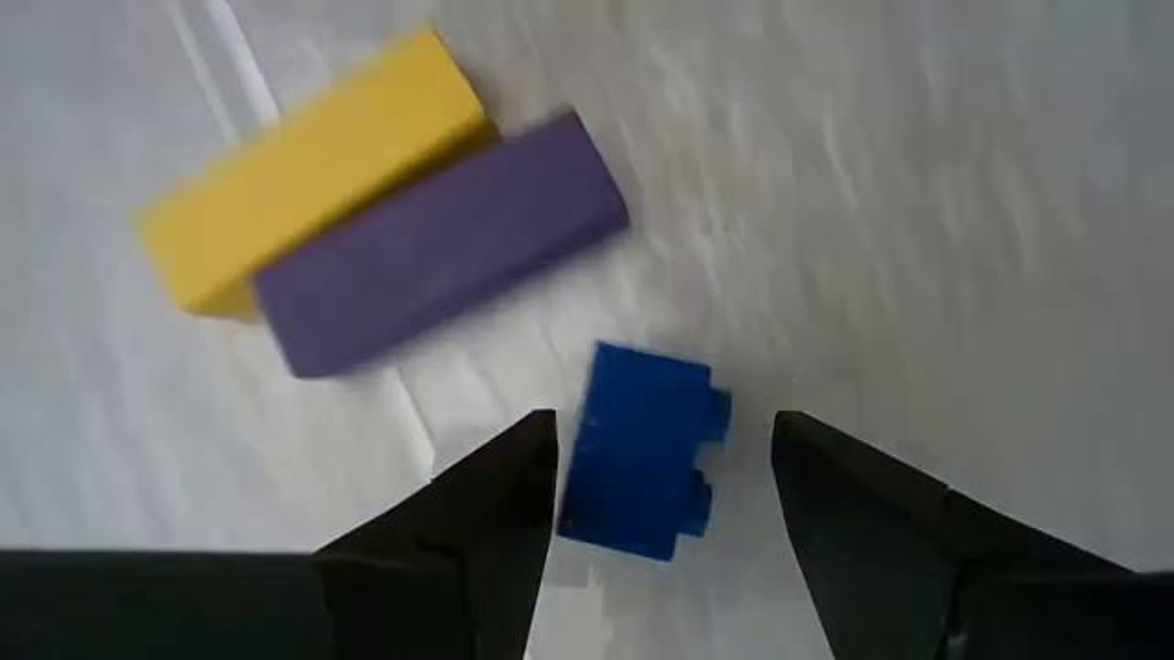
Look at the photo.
Operator: If the small blue brick at (641, 450) were turned to face the long yellow brick at (314, 165), would it be facing to the left or right in the photo?
Robot: Left
Operator: Counting sideways only, which of the long yellow brick at (314, 165) or the small blue brick at (641, 450) sits farther from the left side of the frame?
Robot: The small blue brick
